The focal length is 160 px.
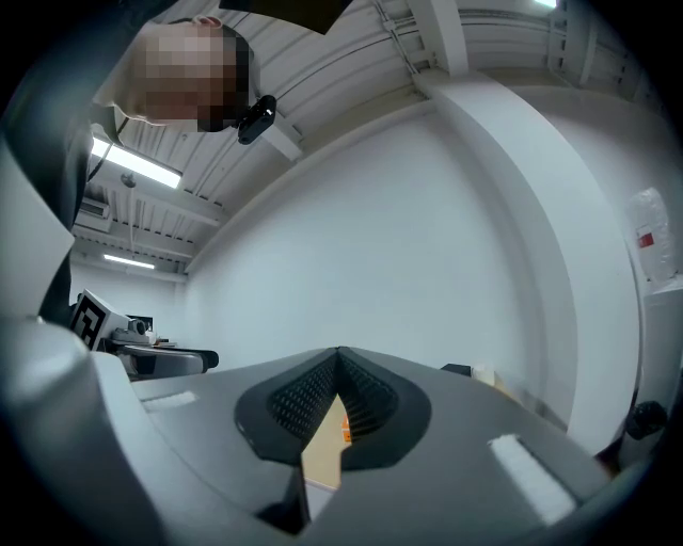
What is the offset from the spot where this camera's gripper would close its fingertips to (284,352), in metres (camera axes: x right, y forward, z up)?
(-0.447, 1.046, -0.595)

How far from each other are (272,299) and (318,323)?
1.642 ft

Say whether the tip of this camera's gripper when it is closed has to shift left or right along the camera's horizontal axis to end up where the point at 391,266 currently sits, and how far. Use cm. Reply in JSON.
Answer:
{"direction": "right", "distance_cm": 28.9}

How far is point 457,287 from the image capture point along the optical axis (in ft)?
2.356

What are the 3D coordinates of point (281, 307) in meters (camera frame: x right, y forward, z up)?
(-0.489, 1.233, -0.299)

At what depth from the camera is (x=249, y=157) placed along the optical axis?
140.0 cm

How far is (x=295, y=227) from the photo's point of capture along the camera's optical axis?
50.80 inches

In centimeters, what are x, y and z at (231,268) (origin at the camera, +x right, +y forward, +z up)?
(-130.9, 168.4, 2.8)

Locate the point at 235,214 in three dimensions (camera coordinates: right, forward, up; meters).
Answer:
(-1.318, 1.722, 0.690)

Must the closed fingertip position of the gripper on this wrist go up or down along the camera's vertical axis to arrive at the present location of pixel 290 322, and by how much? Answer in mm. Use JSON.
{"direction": "down", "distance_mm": 344}

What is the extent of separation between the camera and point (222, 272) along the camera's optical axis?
177.6cm

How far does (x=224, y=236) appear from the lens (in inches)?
74.32

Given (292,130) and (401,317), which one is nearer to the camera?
(401,317)

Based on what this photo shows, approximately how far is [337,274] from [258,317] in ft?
2.905

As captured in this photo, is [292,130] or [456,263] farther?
[292,130]

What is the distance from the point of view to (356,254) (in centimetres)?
100.8

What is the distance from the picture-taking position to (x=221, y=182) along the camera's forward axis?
1.570 meters

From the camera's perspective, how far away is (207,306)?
6.271 feet

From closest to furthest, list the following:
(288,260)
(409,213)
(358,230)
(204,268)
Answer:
(409,213)
(358,230)
(288,260)
(204,268)

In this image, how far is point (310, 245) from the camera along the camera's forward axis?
118.8 centimetres

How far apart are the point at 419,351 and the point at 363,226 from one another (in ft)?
2.653

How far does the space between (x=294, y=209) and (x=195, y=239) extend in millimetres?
2502

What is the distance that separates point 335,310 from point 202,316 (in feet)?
7.847

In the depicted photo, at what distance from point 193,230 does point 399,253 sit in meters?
3.246

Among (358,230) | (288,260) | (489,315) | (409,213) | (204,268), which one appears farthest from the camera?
(204,268)

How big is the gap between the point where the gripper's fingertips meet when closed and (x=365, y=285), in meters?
0.860

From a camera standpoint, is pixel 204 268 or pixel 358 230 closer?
pixel 358 230
